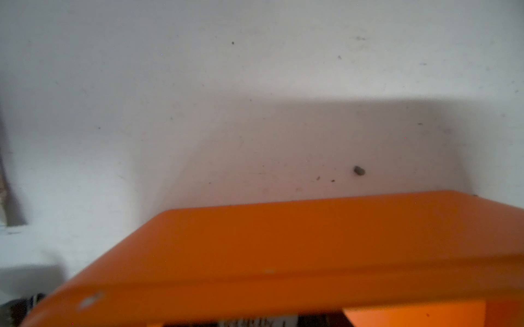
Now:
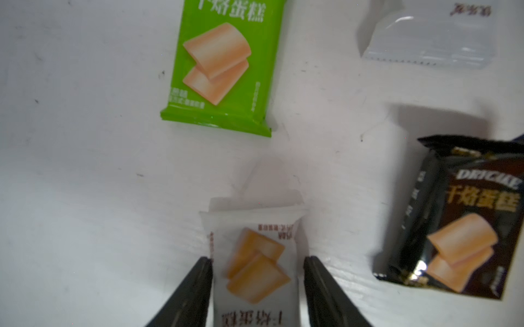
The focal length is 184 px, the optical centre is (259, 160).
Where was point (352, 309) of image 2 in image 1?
on the gripper
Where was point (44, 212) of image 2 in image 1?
out of view
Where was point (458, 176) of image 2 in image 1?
out of view
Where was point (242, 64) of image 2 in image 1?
out of view
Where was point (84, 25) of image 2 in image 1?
out of view
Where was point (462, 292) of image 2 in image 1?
out of view
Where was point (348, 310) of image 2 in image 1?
on the gripper
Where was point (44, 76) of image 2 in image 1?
out of view
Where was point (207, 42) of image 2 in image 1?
out of view
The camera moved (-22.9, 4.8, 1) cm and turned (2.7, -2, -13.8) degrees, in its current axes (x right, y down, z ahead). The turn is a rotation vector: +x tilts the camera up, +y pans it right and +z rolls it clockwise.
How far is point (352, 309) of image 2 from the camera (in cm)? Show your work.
In image 1: it moves with the camera, so can't triangulate
Depth by eye ~ 6.2 cm
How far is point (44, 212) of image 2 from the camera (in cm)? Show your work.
In image 1: out of view, so can't triangulate
Depth by eye ~ 10.2 cm
